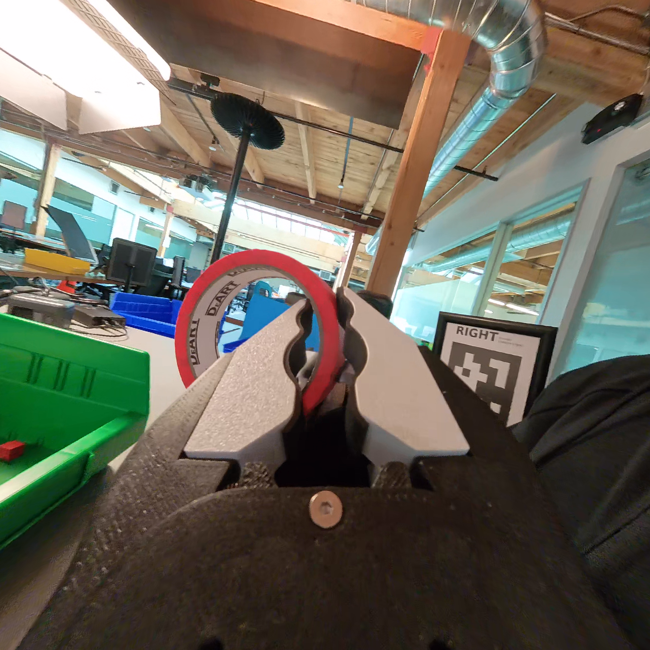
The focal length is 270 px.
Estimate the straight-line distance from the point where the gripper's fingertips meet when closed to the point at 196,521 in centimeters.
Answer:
11.8

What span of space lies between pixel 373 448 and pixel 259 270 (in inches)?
4.44

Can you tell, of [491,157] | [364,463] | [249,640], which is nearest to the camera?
[249,640]

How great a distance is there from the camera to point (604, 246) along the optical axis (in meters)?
1.849

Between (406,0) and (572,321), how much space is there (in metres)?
2.141

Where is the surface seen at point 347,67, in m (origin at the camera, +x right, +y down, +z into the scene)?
(0.169, -1.931, 2.048)

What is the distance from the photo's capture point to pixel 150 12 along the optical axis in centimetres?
200.9

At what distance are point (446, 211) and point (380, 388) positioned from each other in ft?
16.647

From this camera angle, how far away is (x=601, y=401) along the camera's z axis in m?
0.284

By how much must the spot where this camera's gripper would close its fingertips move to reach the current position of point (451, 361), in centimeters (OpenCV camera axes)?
(31.7, 10.8, 53.0)

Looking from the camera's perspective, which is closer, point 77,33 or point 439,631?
point 439,631

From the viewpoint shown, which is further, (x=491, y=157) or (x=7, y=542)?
(x=491, y=157)

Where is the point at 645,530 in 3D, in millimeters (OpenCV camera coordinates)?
(214, 137, 182)

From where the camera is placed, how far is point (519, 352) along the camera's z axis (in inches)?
22.46

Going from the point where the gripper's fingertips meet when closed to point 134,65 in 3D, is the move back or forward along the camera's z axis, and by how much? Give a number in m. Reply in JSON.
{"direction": "forward", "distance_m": 0.256}

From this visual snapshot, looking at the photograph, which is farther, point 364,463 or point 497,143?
point 497,143

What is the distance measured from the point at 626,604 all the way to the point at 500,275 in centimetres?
406.9

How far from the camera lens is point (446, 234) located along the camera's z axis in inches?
164.86

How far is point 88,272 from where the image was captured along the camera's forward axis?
2126 millimetres

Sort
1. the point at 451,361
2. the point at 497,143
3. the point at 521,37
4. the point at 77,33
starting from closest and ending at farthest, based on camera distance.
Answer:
1. the point at 77,33
2. the point at 451,361
3. the point at 521,37
4. the point at 497,143

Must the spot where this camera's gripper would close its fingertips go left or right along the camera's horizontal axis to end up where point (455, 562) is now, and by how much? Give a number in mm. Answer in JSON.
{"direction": "right", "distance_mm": 20}

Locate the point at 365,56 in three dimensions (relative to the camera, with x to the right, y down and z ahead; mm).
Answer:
(300, -1971, 2004)

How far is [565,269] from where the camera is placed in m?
1.957

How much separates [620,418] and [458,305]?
3911 mm

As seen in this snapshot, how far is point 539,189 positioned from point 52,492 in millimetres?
3371

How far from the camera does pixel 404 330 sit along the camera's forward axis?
192.36 inches

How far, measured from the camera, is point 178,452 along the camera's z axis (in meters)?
0.064
